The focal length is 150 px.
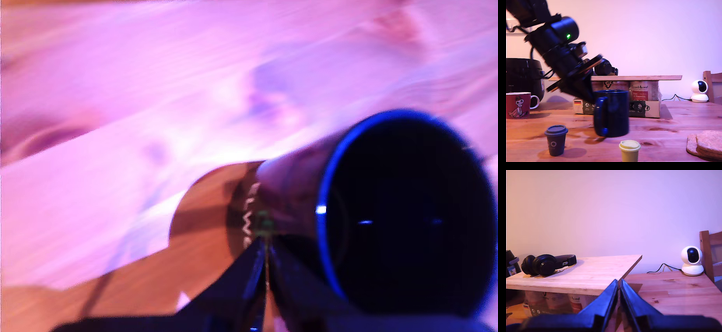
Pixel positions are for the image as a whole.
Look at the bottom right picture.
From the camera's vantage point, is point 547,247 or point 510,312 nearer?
point 510,312

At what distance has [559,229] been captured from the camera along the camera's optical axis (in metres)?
0.84

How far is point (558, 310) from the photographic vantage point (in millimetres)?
464

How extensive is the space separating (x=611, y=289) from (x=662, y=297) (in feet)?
1.59

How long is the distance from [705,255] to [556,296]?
2.008 feet

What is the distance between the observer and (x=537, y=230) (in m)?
0.87

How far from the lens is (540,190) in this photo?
809 mm

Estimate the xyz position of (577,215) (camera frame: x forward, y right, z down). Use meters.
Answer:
(0.798, -0.200, -0.183)

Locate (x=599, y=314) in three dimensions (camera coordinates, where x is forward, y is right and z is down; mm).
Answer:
(78, -8, 32)

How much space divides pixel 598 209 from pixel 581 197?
0.335 ft

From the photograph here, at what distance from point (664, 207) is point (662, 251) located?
0.664 feet

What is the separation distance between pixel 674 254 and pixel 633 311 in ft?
2.33

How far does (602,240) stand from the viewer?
0.80 m

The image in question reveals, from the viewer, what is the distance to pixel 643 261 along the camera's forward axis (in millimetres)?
781

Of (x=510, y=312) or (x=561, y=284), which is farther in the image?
(x=510, y=312)

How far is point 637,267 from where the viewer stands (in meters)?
0.80

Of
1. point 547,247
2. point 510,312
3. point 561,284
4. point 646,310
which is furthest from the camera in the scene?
point 547,247

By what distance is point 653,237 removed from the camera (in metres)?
0.74

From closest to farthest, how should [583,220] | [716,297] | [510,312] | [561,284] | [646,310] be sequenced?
[646,310] < [561,284] < [716,297] < [510,312] < [583,220]

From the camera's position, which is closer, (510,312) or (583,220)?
(510,312)

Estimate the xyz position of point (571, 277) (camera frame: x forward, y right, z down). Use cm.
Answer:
(46.4, -13.3, 7.9)

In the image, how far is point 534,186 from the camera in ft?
2.66

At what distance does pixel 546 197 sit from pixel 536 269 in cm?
47.1
